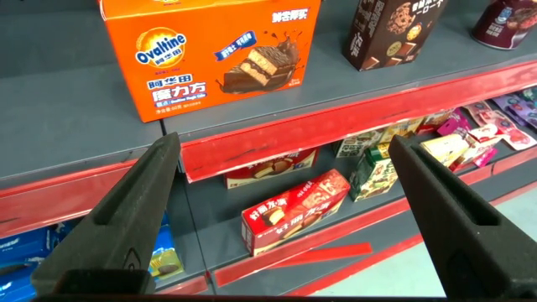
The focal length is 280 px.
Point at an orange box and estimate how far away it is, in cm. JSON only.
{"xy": [210, 54], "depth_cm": 23.2}
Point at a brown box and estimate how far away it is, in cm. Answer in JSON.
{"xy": [394, 30], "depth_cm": 30.1}
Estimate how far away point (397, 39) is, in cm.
31.3
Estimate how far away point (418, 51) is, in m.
0.338
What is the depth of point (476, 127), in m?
0.752
